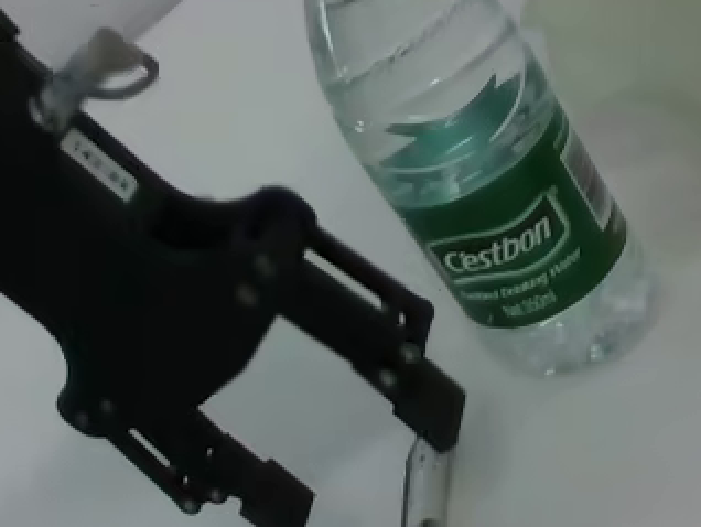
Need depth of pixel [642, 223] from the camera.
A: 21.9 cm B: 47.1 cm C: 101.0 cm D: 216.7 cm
B
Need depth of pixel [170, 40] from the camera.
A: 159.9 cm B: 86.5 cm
B
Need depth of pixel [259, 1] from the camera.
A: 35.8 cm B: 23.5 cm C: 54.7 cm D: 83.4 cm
D
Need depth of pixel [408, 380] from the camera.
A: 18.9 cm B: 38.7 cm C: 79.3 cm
B
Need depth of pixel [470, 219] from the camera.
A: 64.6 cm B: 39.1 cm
B
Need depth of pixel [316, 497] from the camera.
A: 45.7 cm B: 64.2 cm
A
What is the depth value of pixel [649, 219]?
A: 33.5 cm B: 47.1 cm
B
